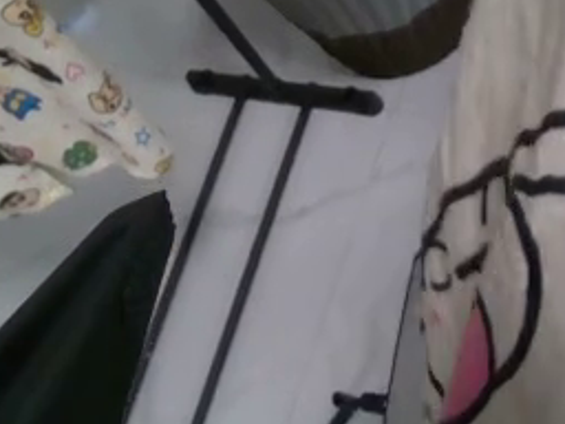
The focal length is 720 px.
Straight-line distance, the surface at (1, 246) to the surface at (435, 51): three feet.
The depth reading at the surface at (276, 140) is four feet.
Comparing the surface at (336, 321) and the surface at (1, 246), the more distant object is the surface at (1, 246).
